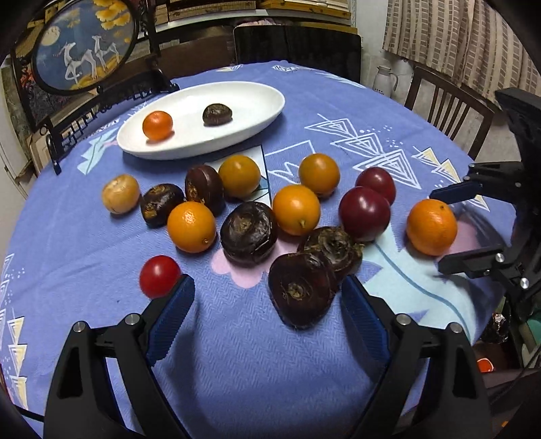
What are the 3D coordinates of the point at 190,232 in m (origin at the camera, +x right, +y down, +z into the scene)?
(-0.051, 0.007, 0.130)

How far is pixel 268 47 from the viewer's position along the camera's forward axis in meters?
1.977

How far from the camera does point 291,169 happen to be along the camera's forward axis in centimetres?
20.8

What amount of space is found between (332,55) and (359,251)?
1868mm

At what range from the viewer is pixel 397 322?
64 millimetres

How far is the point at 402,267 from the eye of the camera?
0.427 feet

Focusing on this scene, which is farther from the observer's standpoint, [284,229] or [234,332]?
[284,229]

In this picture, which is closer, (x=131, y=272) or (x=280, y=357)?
(x=280, y=357)

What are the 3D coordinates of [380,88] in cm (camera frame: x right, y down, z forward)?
(78.3, -92.6, 106.4)

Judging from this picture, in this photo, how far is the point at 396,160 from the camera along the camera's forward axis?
0.715 ft

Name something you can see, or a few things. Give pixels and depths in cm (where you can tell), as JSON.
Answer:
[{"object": "dark water chestnut", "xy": [217, 113]}, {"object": "wooden chair", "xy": [449, 108]}, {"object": "black stand", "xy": [84, 44]}, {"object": "white oval plate", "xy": [237, 98], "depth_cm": 32.6}, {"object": "red cherry tomato", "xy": [158, 276], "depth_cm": 11.4}]

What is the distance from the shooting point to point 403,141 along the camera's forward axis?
0.811ft

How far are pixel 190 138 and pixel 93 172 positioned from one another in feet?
0.582

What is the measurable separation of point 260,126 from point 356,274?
180mm

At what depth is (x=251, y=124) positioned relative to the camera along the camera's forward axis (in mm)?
203

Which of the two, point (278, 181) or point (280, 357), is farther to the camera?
point (278, 181)

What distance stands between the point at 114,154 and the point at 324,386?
389 mm

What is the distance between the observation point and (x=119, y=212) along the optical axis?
16.6 cm
